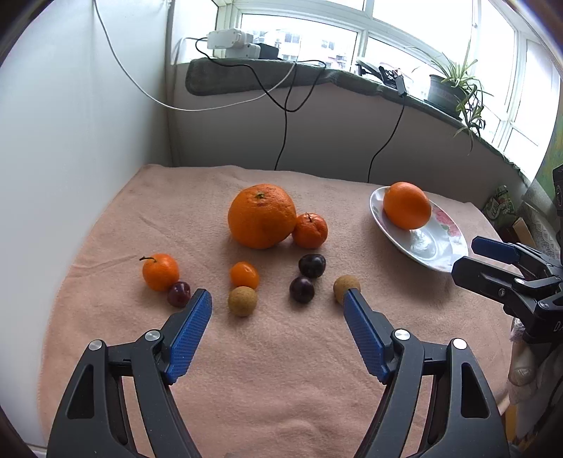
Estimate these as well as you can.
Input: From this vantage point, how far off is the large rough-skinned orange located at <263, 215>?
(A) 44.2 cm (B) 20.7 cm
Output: (B)
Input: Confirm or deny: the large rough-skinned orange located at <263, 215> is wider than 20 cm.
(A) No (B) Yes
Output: (A)
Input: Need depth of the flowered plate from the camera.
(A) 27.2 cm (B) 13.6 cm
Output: (A)
